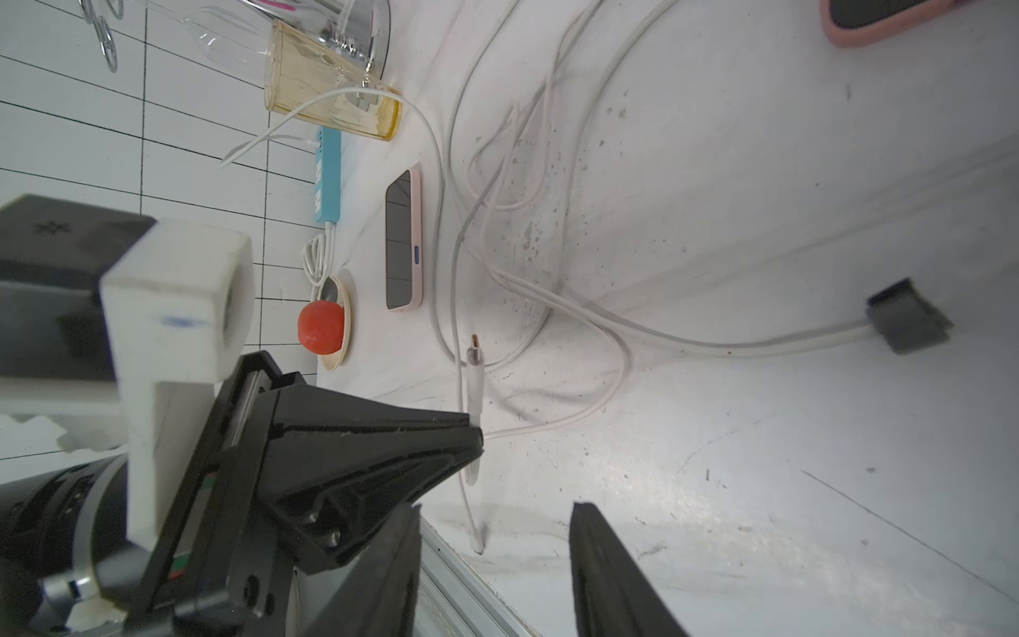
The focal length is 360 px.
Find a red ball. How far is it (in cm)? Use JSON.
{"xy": [320, 321], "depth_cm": 54.2}
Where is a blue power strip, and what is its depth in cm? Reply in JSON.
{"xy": [327, 155], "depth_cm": 63.2}
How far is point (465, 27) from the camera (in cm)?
35.3
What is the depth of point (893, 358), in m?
0.132
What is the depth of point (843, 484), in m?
0.141
